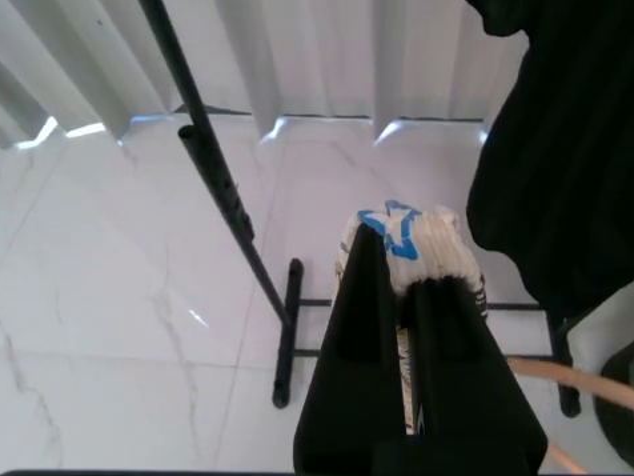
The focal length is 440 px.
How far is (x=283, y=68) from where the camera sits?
4.690 feet

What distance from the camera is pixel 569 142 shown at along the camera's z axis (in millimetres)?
549

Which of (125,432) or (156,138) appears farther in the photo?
(156,138)

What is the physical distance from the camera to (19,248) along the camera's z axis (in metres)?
1.442

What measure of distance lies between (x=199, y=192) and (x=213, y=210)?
0.313 ft

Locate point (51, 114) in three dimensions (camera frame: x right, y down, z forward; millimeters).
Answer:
(-941, -442, 1619)

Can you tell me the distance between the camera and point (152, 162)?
5.151 feet

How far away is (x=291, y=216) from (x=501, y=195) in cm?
77.9

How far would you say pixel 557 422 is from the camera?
1003 millimetres

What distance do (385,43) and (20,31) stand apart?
3.527 feet

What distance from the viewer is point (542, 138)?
0.584 m

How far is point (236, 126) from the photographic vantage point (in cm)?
161.8

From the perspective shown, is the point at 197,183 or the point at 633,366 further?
the point at 197,183

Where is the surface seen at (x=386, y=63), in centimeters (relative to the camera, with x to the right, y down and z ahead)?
(21.8, -53.9, 132.2)

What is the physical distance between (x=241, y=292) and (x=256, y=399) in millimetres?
305

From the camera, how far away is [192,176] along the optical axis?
4.966ft

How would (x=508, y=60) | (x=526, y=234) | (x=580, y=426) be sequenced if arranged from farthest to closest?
(x=508, y=60)
(x=580, y=426)
(x=526, y=234)

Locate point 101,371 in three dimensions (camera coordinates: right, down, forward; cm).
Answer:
(-57.2, 35.8, 120.7)

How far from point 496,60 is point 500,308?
0.760 meters

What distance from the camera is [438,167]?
1435mm

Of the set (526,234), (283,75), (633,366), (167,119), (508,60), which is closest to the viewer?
(526,234)

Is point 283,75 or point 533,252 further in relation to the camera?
point 283,75

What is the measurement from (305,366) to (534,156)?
2.570 ft
